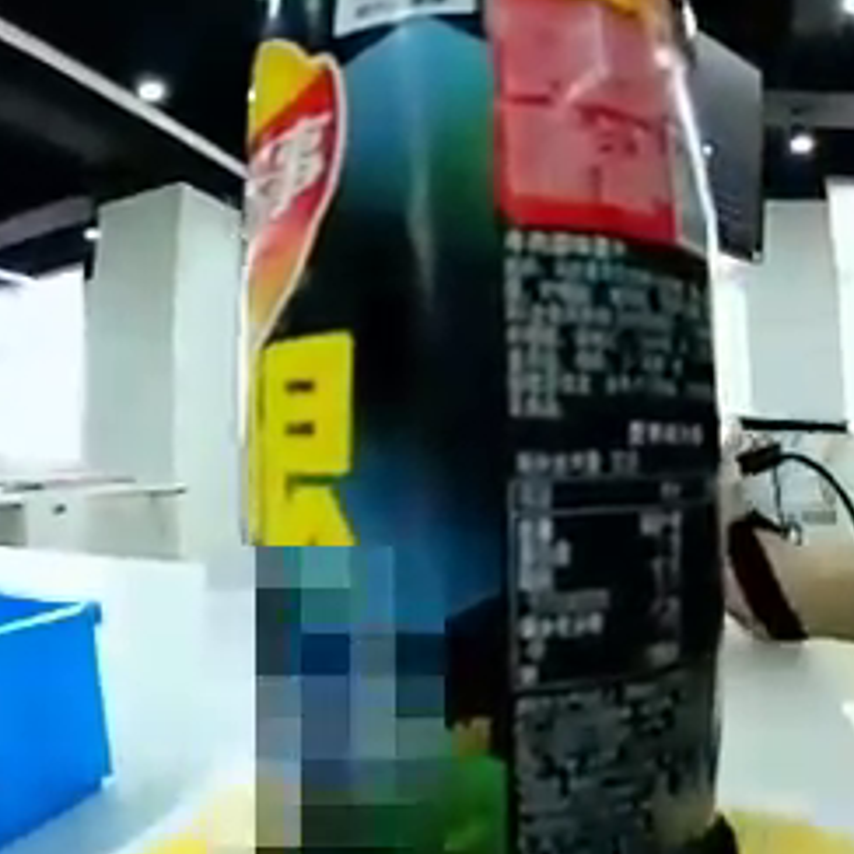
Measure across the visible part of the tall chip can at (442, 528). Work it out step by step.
Physical size ≈ 5.1 cm
Edge pixels: (245, 518), (717, 542)
Size in pixels = √((717 - 245)² + (542 - 518)²) = 473 px
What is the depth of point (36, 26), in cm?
241.3
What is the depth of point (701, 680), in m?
0.08
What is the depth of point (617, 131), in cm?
7.0
